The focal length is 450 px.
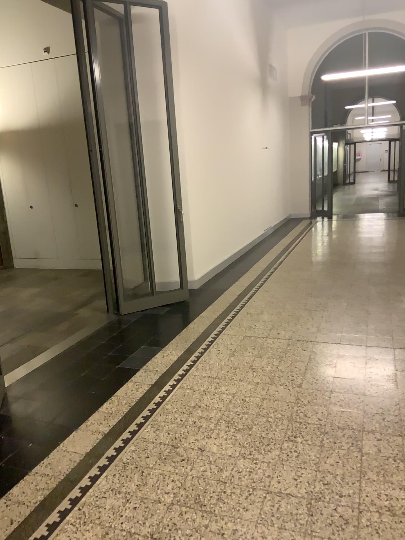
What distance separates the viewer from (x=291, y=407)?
275 cm

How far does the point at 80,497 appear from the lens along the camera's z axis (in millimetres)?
2092

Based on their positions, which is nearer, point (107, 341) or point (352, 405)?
point (352, 405)

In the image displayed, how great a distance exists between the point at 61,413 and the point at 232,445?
112 centimetres

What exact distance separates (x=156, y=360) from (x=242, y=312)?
1.30 metres

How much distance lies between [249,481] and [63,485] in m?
0.87

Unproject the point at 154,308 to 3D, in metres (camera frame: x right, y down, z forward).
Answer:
(-0.52, 0.48, 4.88)

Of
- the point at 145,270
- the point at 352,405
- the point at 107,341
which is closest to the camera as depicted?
the point at 352,405

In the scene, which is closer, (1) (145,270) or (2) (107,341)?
(2) (107,341)

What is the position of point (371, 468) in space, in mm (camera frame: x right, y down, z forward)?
(822, 990, 2170)

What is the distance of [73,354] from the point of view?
12.2 ft

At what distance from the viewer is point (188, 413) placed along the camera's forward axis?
9.06 feet

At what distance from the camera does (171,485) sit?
2143 mm

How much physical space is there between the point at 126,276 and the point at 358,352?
242cm

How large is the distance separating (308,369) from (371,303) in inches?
64.8

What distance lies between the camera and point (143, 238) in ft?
15.6

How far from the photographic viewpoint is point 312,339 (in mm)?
3752

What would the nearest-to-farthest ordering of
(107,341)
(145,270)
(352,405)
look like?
1. (352,405)
2. (107,341)
3. (145,270)

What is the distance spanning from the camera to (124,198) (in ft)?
15.2

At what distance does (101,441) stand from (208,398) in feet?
2.44

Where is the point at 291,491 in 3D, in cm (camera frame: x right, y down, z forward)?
(41, 104, 205)

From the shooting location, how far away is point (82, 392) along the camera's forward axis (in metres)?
3.07
